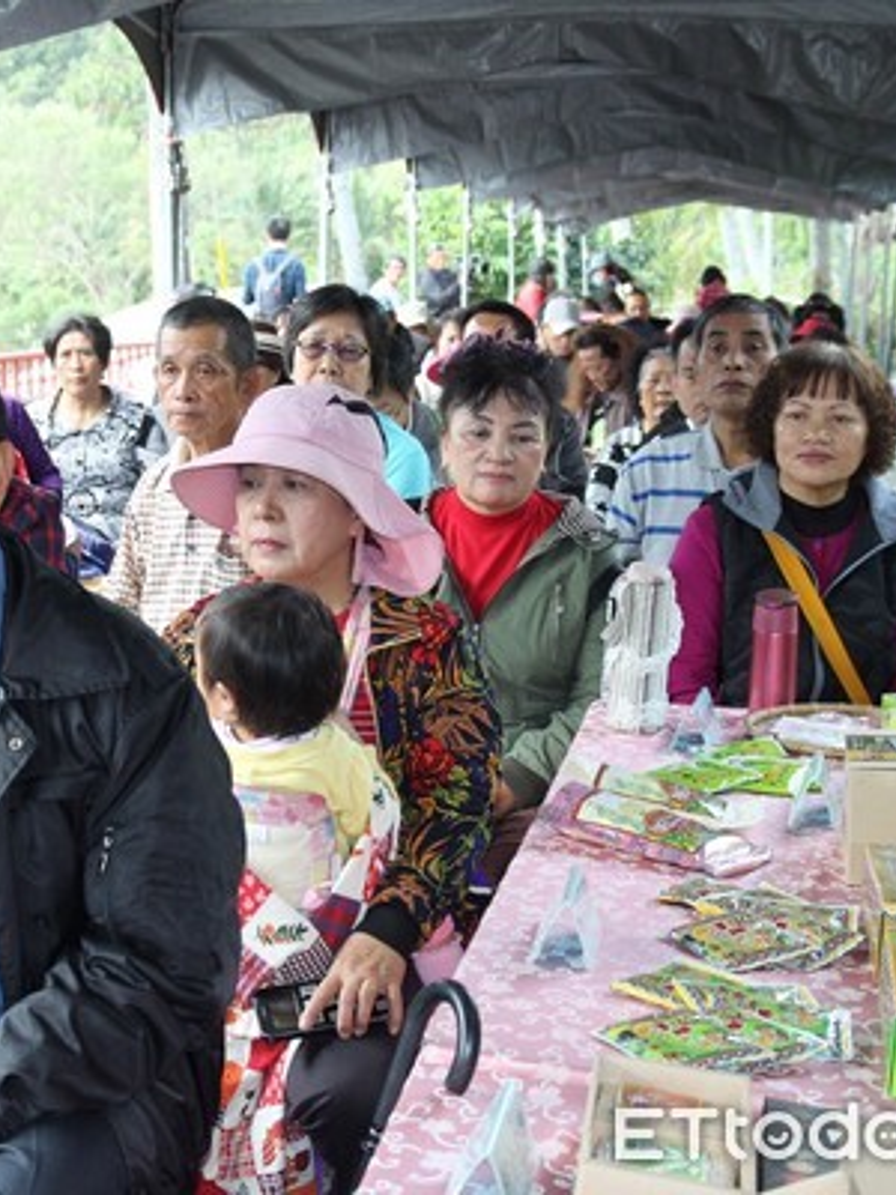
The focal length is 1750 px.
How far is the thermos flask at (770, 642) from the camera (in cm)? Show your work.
Endpoints: (778, 588), (771, 710)
True span ~ 24.6 cm
Span in the image = sqrt((778 - 771)**2 + (710 - 588)**2) = 122 px
Depth = focal length * true span / span in the image = 1750 * 24.6 / 122 = 352.9 cm
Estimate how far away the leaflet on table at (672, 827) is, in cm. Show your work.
Endpoints: (548, 806), (769, 862)
True span ~ 35.7 cm
Span in the image = sqrt((769 - 548)**2 + (862 - 806)**2) = 228 px
Depth = focal length * true span / span in the image = 1750 * 35.7 / 228 = 274.0 cm
